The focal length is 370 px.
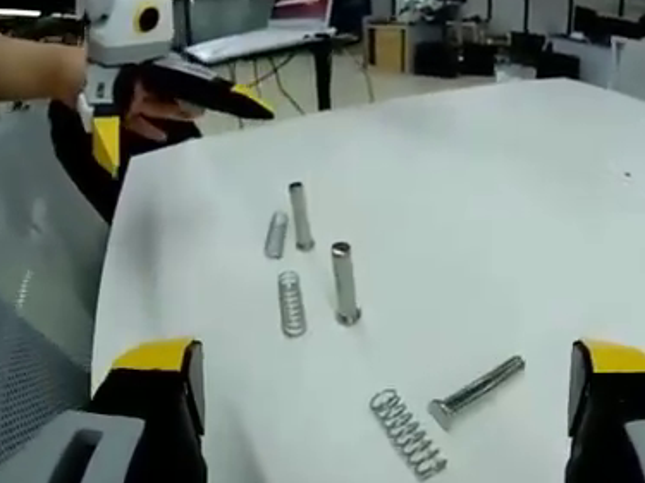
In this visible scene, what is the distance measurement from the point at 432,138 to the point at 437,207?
8.37 inches

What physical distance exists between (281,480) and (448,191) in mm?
319

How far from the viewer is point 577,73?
314.0 centimetres

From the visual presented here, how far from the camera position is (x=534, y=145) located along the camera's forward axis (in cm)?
45.9

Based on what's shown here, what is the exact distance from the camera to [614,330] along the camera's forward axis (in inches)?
7.13

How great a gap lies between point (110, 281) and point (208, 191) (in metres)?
0.18

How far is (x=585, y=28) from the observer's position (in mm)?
3001

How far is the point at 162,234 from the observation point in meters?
0.36

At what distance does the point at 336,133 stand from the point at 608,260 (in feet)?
1.45

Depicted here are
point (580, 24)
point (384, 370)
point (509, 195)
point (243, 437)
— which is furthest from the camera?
point (580, 24)

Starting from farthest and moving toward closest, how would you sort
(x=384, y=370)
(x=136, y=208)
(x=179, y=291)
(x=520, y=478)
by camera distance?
(x=136, y=208) > (x=179, y=291) > (x=384, y=370) > (x=520, y=478)

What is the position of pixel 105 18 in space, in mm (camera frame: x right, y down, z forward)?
(-172, -156, 201)

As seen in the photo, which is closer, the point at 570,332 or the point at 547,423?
the point at 547,423

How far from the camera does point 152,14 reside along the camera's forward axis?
222 mm

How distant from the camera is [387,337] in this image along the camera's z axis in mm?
222

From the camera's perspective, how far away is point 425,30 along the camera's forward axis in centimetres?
424.5

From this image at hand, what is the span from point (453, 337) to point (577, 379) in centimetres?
14.6

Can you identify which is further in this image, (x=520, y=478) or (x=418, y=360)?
(x=418, y=360)

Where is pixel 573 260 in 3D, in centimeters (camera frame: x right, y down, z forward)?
(20.2, 2.2, 24.7)

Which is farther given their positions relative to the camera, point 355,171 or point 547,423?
point 355,171

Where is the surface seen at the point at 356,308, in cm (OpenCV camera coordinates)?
(2.2, 4.4, 23.8)

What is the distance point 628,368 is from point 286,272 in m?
0.25

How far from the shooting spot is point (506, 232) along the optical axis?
295 mm
